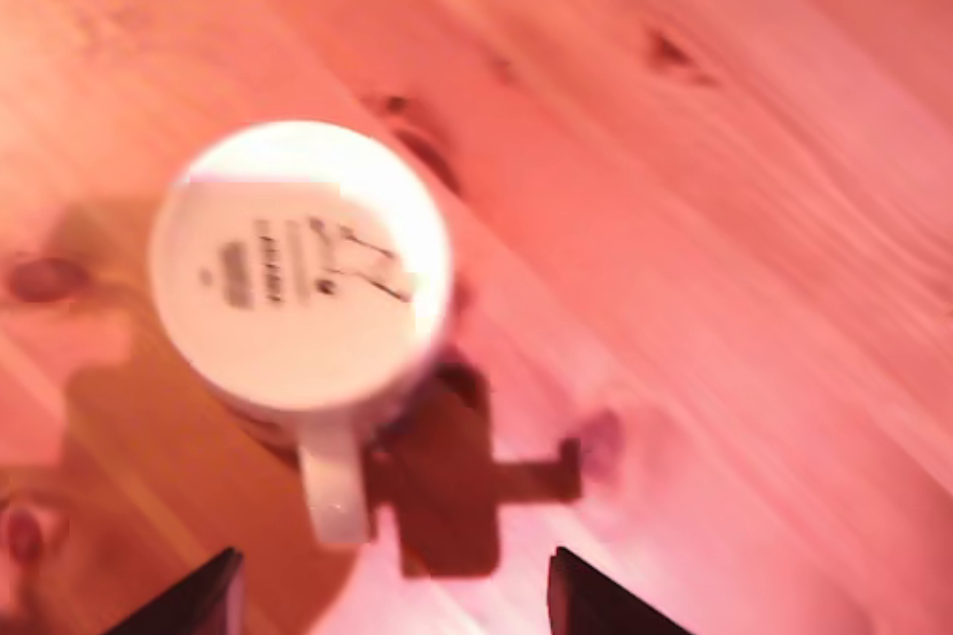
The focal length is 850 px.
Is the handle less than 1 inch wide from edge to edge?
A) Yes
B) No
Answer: A) Yes
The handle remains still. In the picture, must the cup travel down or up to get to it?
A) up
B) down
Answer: B) down
